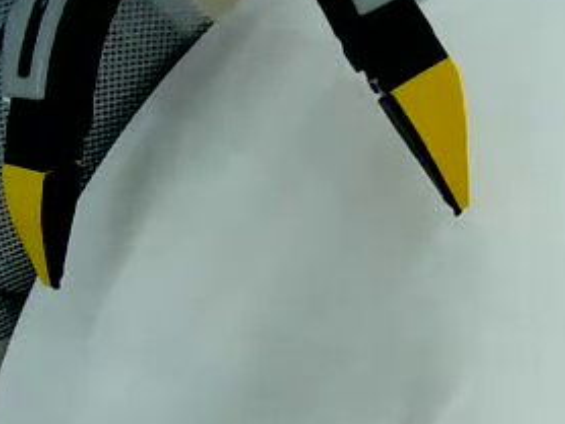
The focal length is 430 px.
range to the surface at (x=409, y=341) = 6.1 in.
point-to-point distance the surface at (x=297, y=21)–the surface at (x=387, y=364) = 6.8 in.
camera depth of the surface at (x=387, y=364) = 6.1 in.
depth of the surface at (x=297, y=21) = 8.4 in.
